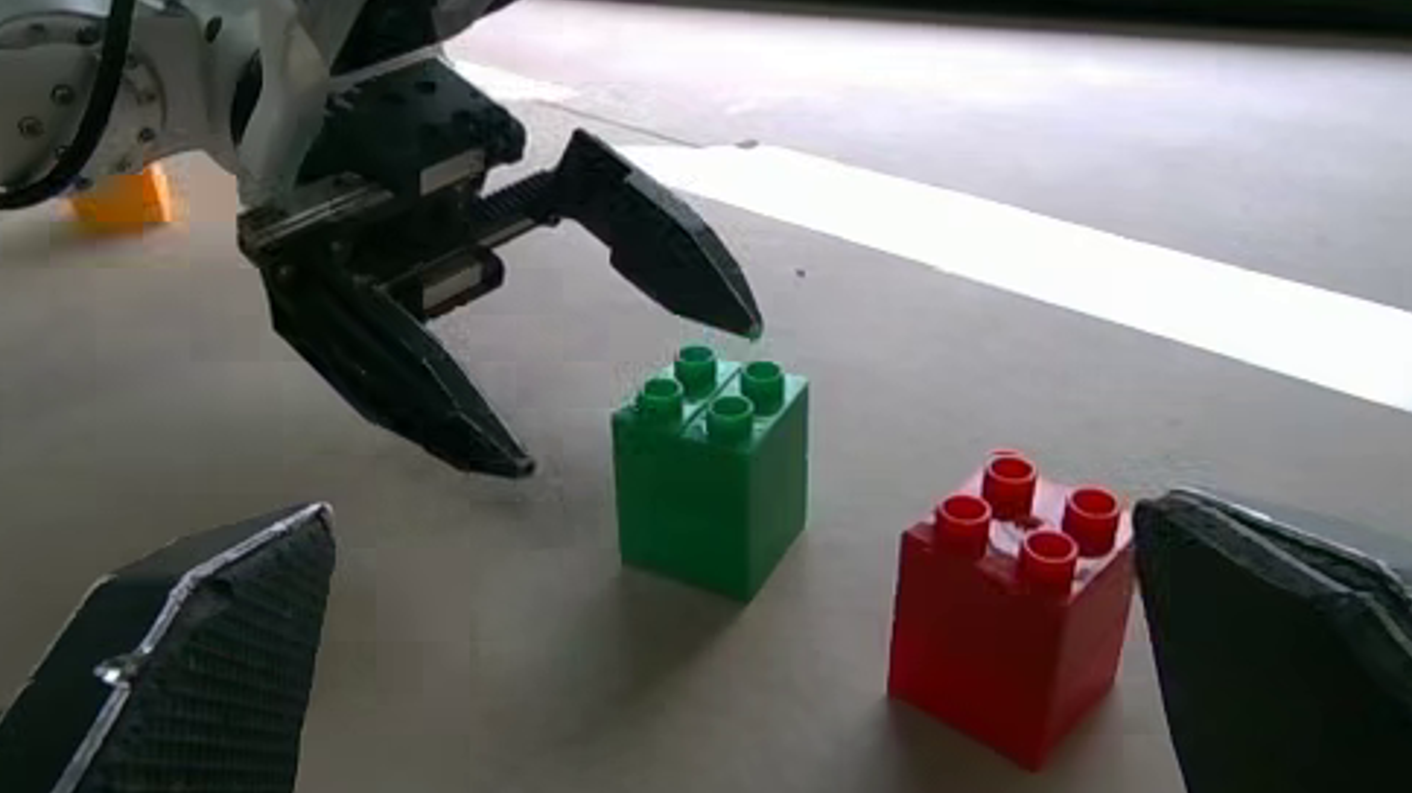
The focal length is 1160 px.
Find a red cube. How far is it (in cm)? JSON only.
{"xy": [1016, 584], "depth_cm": 18.7}
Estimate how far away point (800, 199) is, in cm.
43.2
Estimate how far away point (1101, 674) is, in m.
0.21
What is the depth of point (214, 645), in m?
0.08
